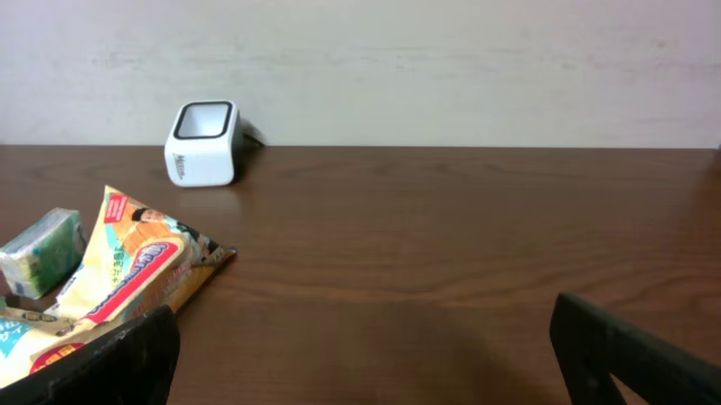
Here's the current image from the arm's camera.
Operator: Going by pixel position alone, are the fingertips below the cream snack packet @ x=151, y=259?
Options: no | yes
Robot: yes
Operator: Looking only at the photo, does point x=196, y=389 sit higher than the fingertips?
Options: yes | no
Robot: no
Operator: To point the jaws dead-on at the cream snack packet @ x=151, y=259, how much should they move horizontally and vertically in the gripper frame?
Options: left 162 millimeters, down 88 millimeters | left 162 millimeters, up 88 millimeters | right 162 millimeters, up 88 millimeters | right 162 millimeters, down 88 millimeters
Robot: left 162 millimeters, down 88 millimeters
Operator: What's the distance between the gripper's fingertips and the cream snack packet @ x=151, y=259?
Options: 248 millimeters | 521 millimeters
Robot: 248 millimeters
